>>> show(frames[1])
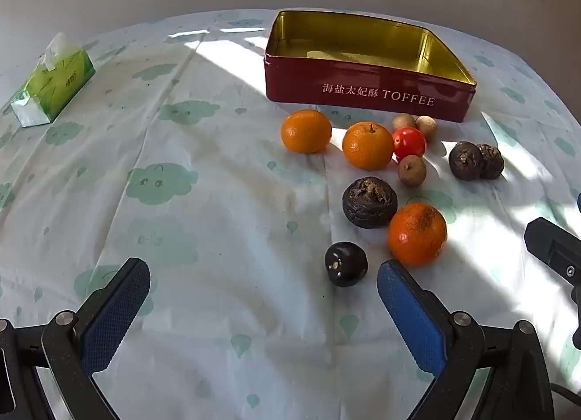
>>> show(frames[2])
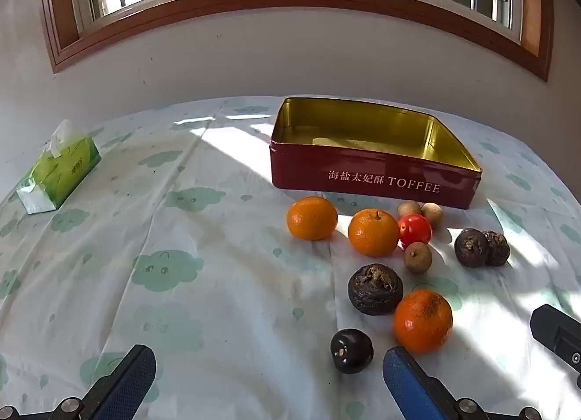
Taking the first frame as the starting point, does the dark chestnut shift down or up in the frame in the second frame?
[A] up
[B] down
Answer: B
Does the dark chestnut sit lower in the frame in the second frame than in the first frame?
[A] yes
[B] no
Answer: A
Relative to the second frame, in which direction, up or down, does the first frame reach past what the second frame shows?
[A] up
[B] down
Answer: B
